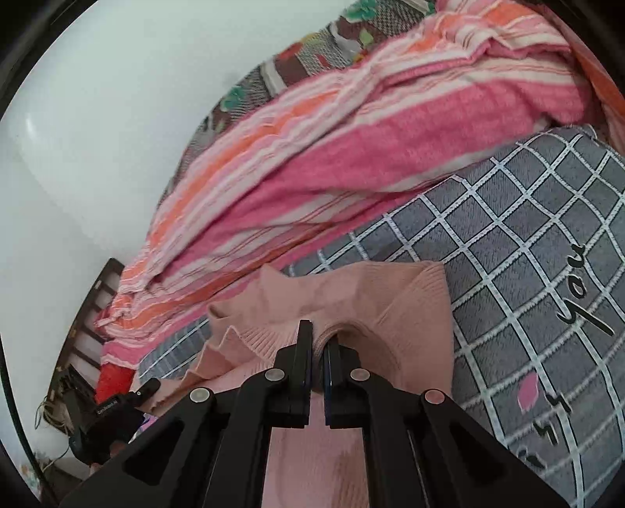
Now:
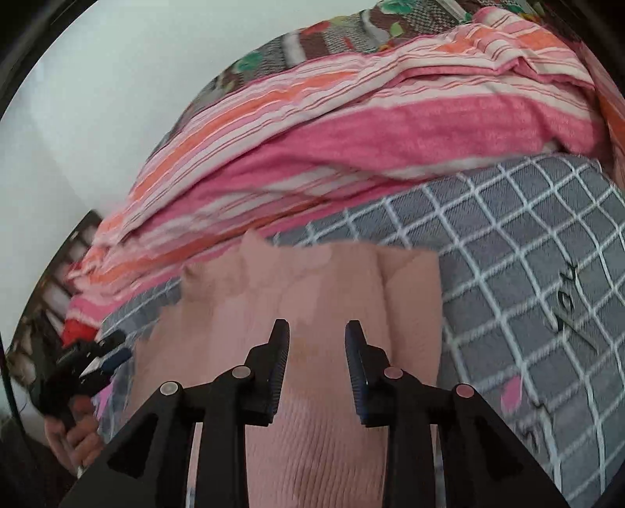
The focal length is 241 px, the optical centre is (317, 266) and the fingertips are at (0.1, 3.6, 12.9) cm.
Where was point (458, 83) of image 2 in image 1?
[435, 81]
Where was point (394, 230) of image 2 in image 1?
[400, 244]
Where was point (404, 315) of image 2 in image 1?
[416, 328]
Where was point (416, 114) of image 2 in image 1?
[401, 124]
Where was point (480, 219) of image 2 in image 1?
[481, 217]
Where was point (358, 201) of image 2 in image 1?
[362, 219]
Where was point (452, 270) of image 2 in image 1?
[460, 275]
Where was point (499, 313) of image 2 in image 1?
[510, 311]
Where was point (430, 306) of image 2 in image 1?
[441, 316]
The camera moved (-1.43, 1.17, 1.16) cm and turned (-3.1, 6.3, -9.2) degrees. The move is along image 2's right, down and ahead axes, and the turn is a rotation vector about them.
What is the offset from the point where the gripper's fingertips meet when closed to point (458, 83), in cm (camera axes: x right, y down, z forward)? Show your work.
In image 1: (435, 81)
Lens distortion: too large to triangulate
Depth ≈ 16.1 cm
Right of the camera ≈ 14.5 cm
Down from the camera ≈ -18.9 cm
Offset = (right, down, depth) - fingertips = (14.5, -18.9, 16.1) - (0.1, 3.6, 12.9) = (14.4, -22.5, 3.2) cm
If I closed now, would that point be between the fingertips? no
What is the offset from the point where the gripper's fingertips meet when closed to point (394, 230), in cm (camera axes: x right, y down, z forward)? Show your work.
In image 1: (400, 244)
Lens distortion: small
Without the rotation = (400, 244) rotated by (3.1, -6.3, 9.2) degrees = (375, 243)
Parallax in x = 375 - 394 = -19 px
Pixels from centre = 375 - 317 = 58 px
Depth = (focal length × move right - pixels from centre × move ahead) / parallax = (241 × (-1.43) - 58 × 1.16) / (-19) = (-344.63 - 67.28) / (-19) = -411.91 / (-19) = 21.7 cm
Right of the camera ≈ 7.3 cm
Down from the camera ≈ -3.4 cm
Offset = (right, down, depth) - fingertips = (7.3, -3.4, 21.7) - (0.1, 3.6, 12.9) = (7.2, -7.0, 8.8) cm
If I closed now, would that point be between the fingertips? no
